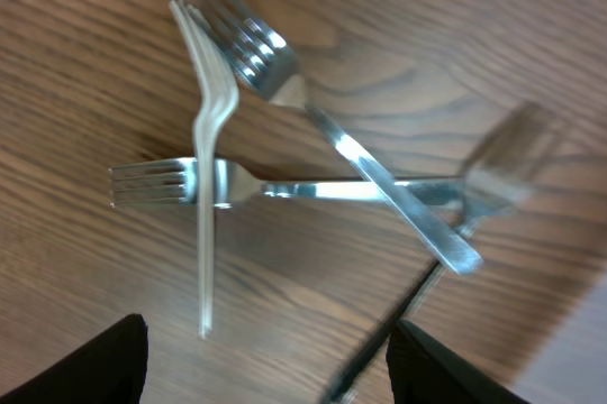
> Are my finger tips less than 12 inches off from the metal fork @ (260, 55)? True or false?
True
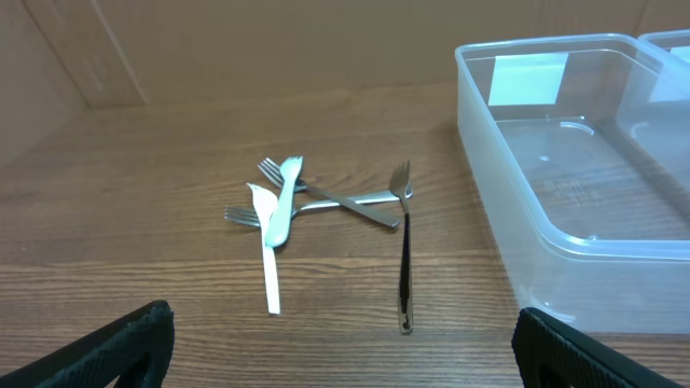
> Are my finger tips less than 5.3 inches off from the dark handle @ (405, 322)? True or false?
False
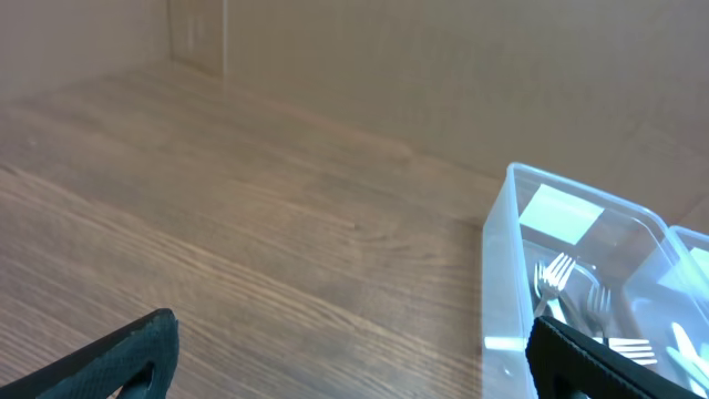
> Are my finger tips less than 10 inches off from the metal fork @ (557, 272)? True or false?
False
